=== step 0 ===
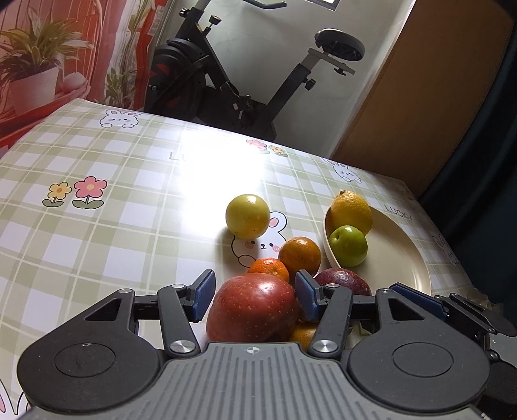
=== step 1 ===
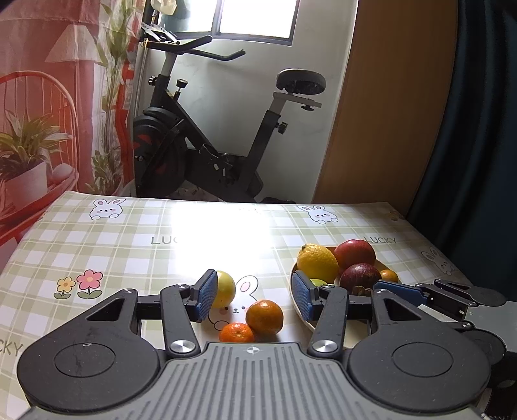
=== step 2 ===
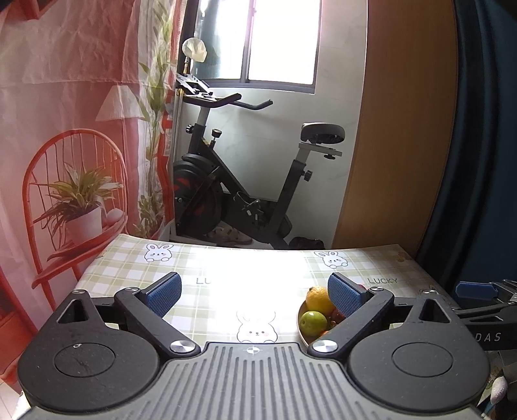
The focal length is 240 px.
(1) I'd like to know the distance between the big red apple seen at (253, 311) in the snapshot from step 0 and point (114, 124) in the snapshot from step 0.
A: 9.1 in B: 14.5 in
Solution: B
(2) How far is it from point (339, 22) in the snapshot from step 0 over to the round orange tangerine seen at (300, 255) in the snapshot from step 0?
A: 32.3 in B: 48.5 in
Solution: B
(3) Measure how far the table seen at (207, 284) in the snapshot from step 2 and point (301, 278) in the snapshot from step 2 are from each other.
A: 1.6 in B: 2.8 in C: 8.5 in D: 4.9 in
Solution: C
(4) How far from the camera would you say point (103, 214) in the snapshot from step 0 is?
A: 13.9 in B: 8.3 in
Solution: B
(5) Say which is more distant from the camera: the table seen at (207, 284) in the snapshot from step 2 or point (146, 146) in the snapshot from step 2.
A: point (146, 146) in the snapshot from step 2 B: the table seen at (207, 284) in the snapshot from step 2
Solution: A
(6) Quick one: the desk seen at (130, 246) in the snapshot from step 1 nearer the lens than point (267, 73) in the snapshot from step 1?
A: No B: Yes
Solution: B
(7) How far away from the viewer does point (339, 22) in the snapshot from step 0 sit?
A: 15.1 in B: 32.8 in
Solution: B
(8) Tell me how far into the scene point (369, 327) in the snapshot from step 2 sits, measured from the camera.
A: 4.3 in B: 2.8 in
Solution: B
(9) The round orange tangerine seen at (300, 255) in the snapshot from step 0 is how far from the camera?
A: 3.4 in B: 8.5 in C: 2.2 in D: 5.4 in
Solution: B
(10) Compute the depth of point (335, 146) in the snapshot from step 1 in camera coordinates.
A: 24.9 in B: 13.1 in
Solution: A
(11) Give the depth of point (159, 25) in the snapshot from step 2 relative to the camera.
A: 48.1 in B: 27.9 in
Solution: B
